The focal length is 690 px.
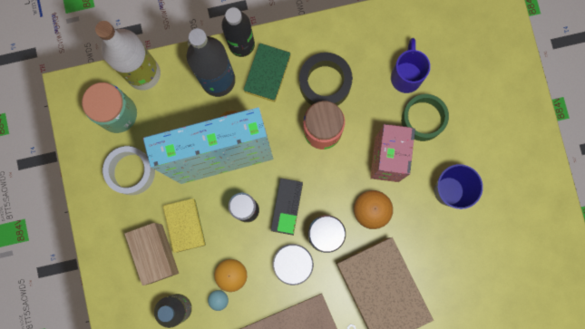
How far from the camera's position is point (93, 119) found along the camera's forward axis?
1366 millimetres

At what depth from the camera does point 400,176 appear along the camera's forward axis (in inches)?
53.53

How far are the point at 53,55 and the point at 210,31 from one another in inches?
22.40

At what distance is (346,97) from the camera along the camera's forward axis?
58.70 inches

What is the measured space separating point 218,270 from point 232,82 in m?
0.396

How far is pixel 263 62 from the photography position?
1.478 metres

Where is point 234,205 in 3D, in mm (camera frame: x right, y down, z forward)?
(-112, 79, 1331)

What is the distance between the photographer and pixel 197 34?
1.202 meters

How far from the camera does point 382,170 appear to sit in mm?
1314

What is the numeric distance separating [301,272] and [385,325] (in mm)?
200

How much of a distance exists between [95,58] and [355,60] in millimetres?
1280

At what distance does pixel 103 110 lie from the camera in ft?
4.486

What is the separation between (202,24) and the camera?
8.101 feet

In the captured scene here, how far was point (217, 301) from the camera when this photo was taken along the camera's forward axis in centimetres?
139.9

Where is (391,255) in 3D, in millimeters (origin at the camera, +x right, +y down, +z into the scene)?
(196, 180, 1370)

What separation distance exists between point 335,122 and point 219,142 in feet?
0.919

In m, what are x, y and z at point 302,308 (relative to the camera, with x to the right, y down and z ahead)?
(0.021, 0.297, 1.415)
